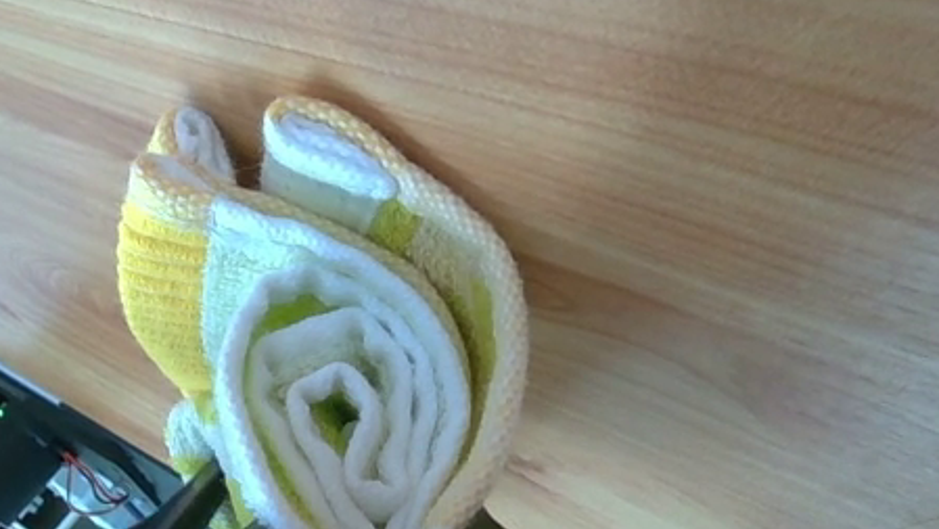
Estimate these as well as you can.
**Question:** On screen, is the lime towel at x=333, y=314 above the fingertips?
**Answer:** yes

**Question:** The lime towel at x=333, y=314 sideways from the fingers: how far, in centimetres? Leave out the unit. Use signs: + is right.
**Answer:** -0.7

